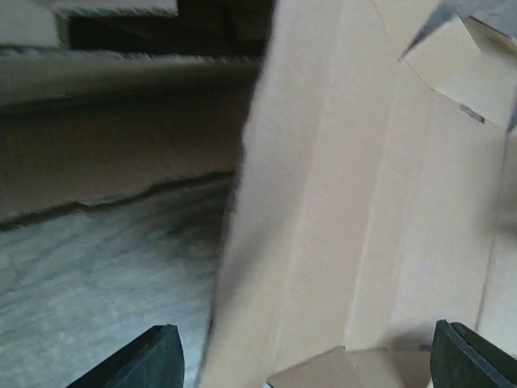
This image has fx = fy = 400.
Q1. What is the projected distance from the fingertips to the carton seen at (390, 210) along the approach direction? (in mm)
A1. 160 millimeters.

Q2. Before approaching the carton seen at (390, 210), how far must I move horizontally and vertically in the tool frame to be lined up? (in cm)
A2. Right: 5.4 centimeters / down: 4.2 centimeters.

